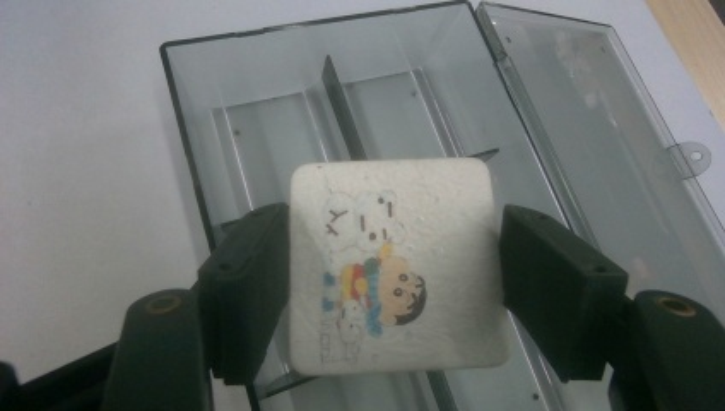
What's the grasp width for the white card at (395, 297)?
It measures about 5.1 cm.
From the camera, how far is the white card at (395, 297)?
Close to 8.9 cm.
